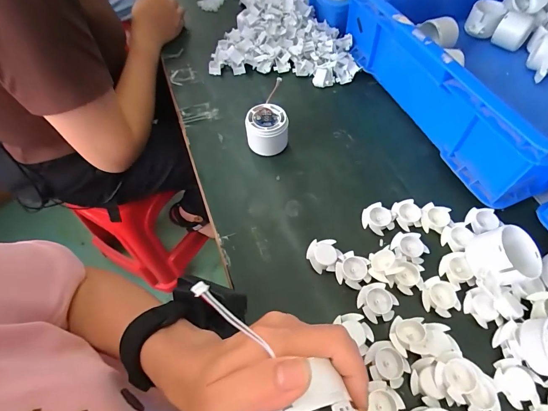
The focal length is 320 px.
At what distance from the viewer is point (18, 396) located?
18.0 cm

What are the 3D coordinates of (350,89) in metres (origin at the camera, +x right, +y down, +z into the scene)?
(0.134, -0.201, 0.540)

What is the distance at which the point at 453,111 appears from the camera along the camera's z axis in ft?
1.31

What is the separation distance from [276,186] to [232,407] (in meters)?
0.30

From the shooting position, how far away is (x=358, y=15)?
1.729 feet

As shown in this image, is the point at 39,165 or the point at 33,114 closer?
the point at 33,114

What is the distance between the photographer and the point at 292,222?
0.40 m

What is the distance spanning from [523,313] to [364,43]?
463 millimetres

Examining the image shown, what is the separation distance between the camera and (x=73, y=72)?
425 mm

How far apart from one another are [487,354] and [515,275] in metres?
0.09

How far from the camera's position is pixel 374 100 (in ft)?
1.73

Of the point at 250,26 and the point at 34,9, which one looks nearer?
the point at 34,9

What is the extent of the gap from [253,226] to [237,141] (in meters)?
0.15

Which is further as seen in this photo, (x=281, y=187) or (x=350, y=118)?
(x=350, y=118)

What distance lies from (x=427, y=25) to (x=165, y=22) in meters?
0.49

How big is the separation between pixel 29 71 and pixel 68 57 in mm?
49

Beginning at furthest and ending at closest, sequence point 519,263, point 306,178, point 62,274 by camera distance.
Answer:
point 306,178 > point 519,263 > point 62,274

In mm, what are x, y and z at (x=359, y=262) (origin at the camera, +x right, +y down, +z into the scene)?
(100, 65, 365)

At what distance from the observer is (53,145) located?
52.8 centimetres

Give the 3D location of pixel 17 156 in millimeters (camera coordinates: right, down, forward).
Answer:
(-451, -87, 584)

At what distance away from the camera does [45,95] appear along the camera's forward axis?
42.7 cm

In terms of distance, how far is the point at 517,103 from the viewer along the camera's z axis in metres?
0.56

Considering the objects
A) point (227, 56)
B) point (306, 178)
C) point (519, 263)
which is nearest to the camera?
point (519, 263)
